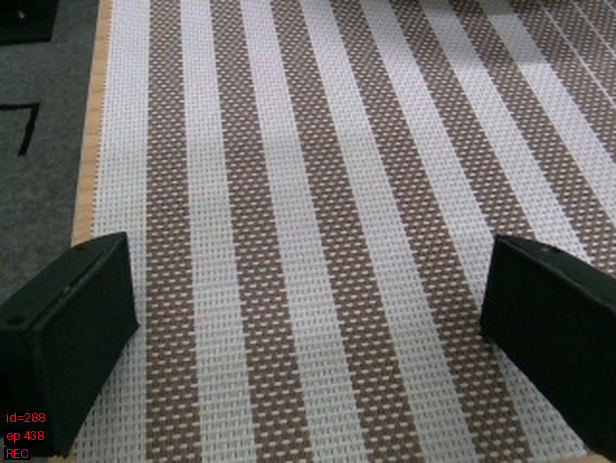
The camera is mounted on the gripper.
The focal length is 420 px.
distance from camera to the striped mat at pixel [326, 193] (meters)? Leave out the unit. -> 0.116
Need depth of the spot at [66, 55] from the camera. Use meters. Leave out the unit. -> 1.044
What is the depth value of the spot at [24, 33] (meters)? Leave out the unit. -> 1.046
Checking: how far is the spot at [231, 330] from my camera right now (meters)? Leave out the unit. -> 0.096
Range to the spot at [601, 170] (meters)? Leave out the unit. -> 0.128
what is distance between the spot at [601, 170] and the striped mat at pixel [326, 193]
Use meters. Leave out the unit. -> 0.081
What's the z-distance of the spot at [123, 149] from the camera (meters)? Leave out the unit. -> 0.118
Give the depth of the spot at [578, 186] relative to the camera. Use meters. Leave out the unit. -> 0.125
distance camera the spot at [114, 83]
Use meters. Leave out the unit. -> 0.131
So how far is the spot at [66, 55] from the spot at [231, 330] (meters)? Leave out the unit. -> 1.236
